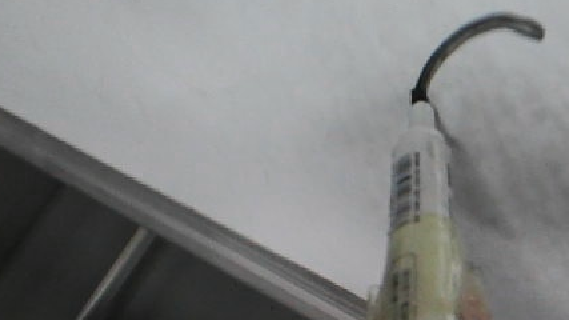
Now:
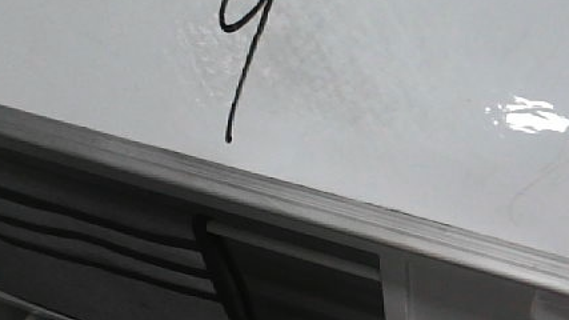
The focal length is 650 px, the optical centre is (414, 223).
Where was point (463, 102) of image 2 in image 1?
out of view
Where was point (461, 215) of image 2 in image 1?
out of view
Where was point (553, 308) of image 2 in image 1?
out of view
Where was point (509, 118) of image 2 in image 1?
out of view
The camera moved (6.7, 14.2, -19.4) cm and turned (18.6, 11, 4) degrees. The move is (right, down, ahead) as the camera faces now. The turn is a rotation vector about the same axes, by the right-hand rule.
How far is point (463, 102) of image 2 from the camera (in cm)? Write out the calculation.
Match in image 1: out of view, so can't triangulate
Depth ~ 34.1 cm
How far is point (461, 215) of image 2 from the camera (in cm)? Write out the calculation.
Match in image 1: out of view, so can't triangulate
Depth ~ 35.4 cm
